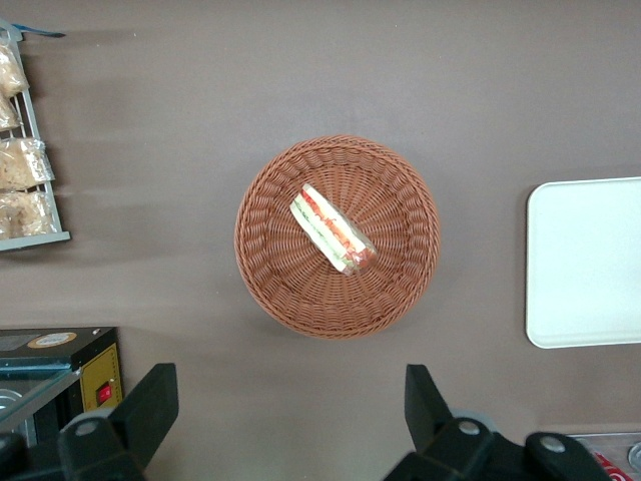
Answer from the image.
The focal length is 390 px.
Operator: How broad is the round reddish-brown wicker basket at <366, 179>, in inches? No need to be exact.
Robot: 12 inches
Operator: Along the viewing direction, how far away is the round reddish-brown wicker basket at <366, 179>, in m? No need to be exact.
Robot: 0.58 meters
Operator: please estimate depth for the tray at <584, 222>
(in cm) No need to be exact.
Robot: 60 centimeters
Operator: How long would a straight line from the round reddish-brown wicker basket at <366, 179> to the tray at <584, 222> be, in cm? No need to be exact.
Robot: 35 centimeters
